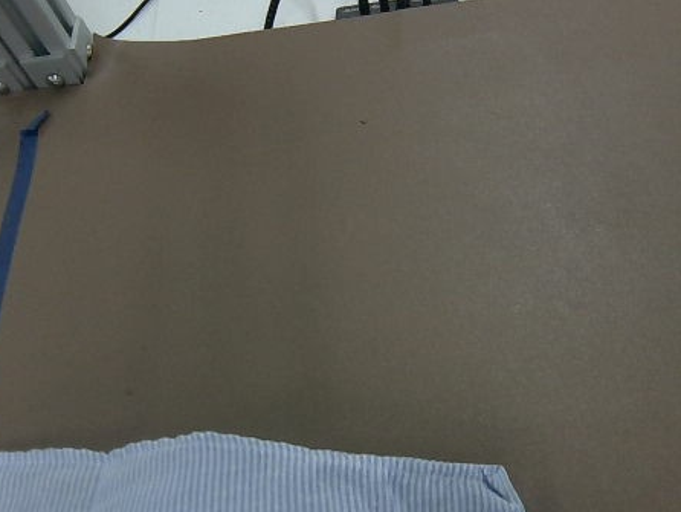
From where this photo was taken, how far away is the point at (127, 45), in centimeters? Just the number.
41.7

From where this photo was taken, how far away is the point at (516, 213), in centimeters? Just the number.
32.8

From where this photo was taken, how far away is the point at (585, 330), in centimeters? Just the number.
29.4

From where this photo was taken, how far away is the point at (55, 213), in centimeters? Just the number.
36.9

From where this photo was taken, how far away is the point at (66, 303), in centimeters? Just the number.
34.1

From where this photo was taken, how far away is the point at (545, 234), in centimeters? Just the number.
32.0

